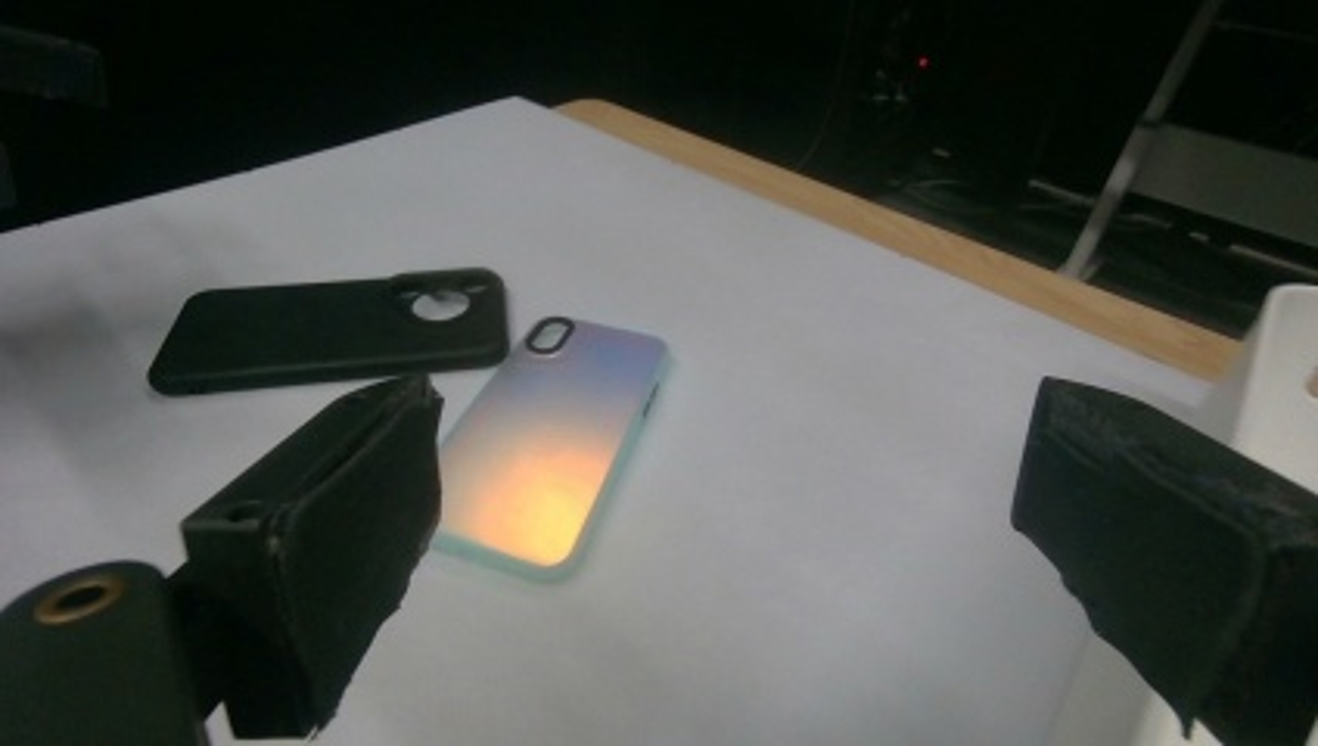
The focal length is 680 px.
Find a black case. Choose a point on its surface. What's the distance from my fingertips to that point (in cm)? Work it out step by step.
Where the fingertips would meet: pixel (711, 410), depth ≈ 11.2 cm
Black case: pixel (327, 331), depth ≈ 33.8 cm
Forward = object depth - fingertip depth = 33.8 - 11.2 = 22.6 cm
Right of the fingertips ≈ -17.4 cm
Down from the fingertips ≈ -2.7 cm
Distance = √(forward² + right² + down²) = √(22.6² + (-17.4)² + (-2.7)²) = 28.6 cm
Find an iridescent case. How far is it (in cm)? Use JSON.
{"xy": [561, 446], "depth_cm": 28.8}
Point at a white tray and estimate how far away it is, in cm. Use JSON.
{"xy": [1282, 374], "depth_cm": 25.9}
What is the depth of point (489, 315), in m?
0.355
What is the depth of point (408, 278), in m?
0.374
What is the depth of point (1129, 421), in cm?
7.4
